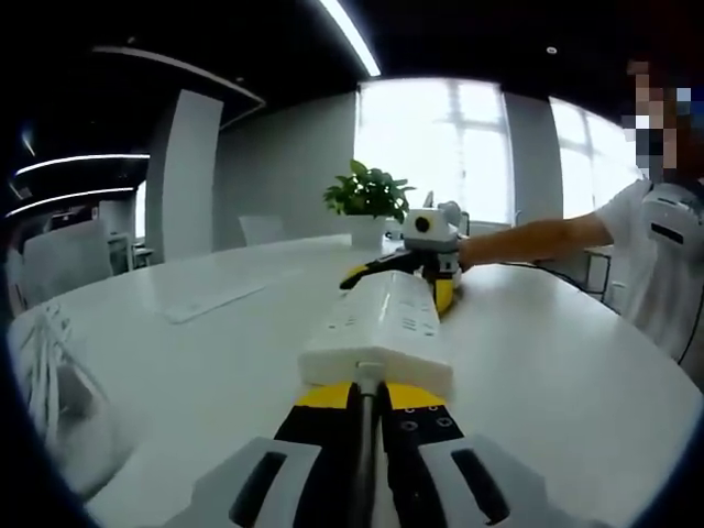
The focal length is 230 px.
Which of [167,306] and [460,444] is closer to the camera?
[460,444]

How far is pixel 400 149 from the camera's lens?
89.95 inches

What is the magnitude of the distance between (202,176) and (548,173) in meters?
3.84

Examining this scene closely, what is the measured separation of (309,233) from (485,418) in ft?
9.02

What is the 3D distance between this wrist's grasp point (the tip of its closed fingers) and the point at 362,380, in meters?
0.02

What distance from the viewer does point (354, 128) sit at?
2.27 meters

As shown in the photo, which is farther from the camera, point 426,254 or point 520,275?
point 520,275

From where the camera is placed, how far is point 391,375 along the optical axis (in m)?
0.11

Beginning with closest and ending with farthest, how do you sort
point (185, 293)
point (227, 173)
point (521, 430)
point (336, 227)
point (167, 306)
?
point (521, 430) < point (167, 306) < point (185, 293) < point (336, 227) < point (227, 173)

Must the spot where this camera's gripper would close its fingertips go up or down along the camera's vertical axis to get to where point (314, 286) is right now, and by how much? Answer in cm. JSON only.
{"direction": "up", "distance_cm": 3.4}

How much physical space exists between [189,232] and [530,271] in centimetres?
283.1

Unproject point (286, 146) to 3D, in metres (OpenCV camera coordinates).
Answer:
(-0.965, -1.645, 2.548)

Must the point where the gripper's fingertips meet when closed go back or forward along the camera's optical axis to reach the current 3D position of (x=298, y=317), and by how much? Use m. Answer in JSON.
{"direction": "forward", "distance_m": 0.119}

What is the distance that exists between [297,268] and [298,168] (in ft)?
8.23

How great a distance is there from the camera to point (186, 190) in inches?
73.70

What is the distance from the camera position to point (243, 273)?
445mm

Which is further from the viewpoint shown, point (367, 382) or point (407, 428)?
point (367, 382)

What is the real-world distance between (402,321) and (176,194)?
2705mm

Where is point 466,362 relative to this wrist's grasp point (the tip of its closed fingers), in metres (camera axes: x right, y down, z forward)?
(0.083, 0.016, 0.034)

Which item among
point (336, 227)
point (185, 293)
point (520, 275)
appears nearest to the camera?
point (185, 293)

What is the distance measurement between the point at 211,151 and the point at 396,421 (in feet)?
10.08

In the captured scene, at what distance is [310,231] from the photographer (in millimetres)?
2687

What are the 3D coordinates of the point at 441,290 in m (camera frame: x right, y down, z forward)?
(0.093, 0.018, 0.262)

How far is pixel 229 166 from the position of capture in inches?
113.77

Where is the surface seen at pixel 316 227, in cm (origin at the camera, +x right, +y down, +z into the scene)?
(-53.4, -56.6, 265.0)

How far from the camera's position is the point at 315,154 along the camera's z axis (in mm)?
2465

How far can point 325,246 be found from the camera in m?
0.92
